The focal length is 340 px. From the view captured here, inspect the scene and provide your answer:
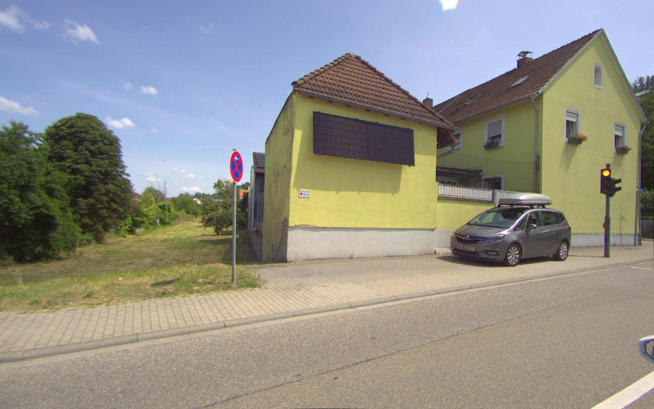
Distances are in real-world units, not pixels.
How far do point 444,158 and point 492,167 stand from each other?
363cm

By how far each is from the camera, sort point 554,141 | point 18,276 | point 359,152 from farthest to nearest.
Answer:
point 18,276 > point 554,141 > point 359,152

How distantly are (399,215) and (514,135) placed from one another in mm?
8217

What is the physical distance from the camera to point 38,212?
806 inches

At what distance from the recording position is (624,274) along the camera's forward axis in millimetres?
8348

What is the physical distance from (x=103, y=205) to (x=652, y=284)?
133 feet

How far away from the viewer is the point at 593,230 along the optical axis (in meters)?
15.7

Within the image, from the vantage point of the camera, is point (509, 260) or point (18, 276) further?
point (18, 276)

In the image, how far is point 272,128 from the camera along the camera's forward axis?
42.0ft

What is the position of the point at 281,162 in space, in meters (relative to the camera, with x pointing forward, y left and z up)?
(10.23, 1.47, 1.32)

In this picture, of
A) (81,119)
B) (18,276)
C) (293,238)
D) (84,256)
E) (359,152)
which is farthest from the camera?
(81,119)

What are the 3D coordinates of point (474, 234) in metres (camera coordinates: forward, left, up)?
(9.58, -4.15, -0.75)

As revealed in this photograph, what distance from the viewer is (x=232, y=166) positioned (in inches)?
246

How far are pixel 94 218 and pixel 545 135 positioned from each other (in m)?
37.2

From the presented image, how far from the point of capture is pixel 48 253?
2091 cm

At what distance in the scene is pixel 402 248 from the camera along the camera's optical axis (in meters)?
10.6

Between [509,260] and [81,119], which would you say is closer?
[509,260]

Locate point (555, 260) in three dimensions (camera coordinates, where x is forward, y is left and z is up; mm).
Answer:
(10229, -6891, -1563)

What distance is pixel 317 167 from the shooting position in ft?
30.6

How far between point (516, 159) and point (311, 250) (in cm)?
1091

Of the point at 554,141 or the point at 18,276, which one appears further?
the point at 18,276

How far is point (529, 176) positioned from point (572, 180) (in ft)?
7.91

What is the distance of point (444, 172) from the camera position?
16.7 metres
